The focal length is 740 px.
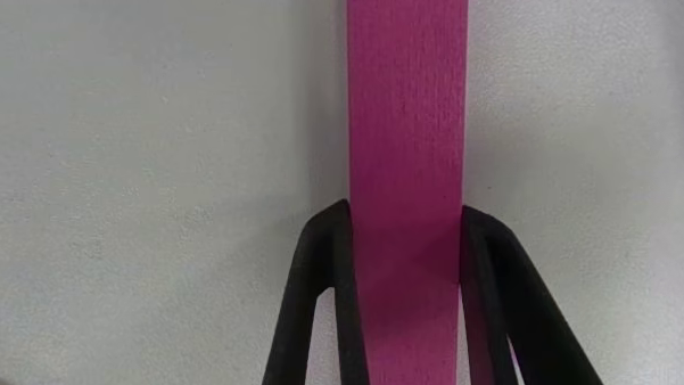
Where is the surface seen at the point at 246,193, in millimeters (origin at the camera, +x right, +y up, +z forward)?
(-16, 0, 123)

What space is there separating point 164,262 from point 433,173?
49mm

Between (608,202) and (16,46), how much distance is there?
99 millimetres

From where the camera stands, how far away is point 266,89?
11.9cm

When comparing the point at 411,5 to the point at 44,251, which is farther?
the point at 44,251

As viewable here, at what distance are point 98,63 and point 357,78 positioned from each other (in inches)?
1.68

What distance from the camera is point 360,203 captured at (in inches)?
4.31

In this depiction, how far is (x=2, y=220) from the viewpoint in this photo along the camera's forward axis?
12.4 cm

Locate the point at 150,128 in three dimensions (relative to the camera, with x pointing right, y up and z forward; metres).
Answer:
(-0.031, 0.010, 0.120)

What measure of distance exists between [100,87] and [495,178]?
2.58 inches

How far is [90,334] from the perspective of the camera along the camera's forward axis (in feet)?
0.42

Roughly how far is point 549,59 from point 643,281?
0.140 feet

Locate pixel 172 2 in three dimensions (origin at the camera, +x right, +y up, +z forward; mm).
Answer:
(-26, 29, 116)

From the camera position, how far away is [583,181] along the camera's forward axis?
0.12 m

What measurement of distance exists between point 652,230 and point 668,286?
1.1 cm

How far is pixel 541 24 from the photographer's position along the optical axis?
11.7 centimetres

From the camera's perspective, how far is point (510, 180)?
0.403 ft

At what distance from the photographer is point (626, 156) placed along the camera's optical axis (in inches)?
4.80

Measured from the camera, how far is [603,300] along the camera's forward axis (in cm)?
12.8
